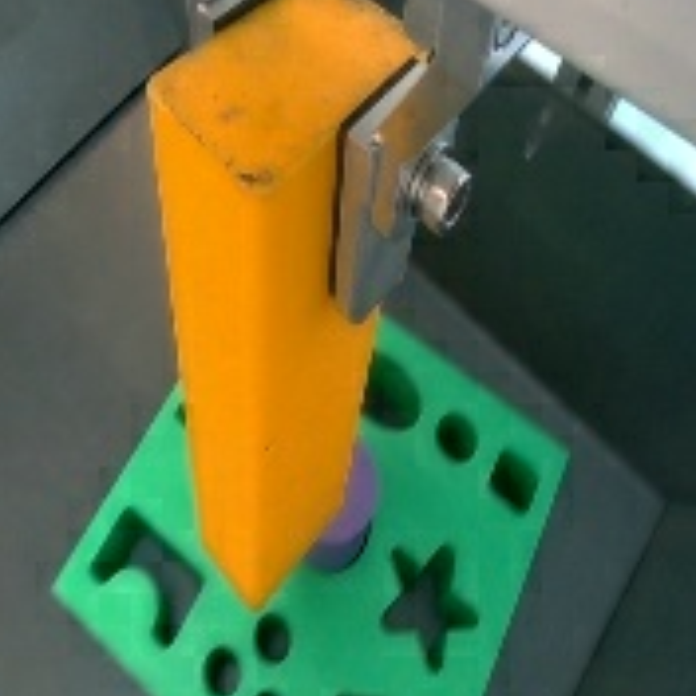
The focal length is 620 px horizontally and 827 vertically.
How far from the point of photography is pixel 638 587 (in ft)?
1.386

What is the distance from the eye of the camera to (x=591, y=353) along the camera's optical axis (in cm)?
44.3

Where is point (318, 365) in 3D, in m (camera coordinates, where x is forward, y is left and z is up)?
(0.166, 0.008, -0.004)

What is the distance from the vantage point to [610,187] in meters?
0.390

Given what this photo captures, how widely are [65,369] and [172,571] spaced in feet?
0.485

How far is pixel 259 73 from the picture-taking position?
125 mm

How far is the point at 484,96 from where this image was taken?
41.6 centimetres

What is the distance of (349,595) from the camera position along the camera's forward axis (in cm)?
36.3

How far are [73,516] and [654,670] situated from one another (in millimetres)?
375

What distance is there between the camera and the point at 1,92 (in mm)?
477

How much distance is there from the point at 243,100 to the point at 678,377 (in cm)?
37.3

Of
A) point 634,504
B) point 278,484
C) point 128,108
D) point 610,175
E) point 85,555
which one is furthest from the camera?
point 128,108

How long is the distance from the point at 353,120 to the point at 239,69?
0.083 ft

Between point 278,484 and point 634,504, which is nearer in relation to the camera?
point 278,484

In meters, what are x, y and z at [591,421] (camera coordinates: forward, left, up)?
(0.464, -0.173, -0.039)

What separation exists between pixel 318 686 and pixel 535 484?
0.164 m

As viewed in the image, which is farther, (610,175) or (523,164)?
(523,164)

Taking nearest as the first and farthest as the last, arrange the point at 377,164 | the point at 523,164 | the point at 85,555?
the point at 377,164
the point at 85,555
the point at 523,164

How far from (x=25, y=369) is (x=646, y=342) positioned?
0.435 meters

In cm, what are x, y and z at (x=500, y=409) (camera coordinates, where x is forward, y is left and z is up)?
(41.4, -9.7, -3.0)

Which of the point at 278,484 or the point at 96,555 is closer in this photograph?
the point at 278,484

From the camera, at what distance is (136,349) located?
1.507 feet

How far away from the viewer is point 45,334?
0.457m
